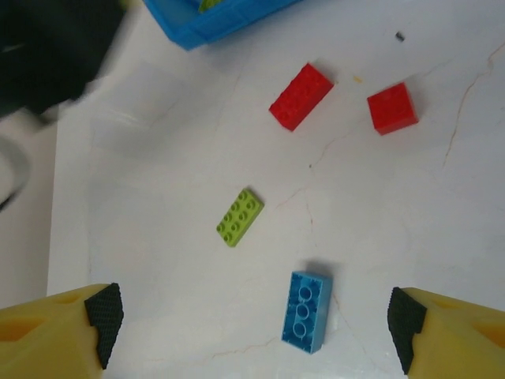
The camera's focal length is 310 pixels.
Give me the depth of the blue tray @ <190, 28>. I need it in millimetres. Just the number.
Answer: 386
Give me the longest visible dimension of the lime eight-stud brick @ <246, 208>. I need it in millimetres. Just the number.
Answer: 65
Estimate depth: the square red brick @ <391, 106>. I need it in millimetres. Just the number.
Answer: 254
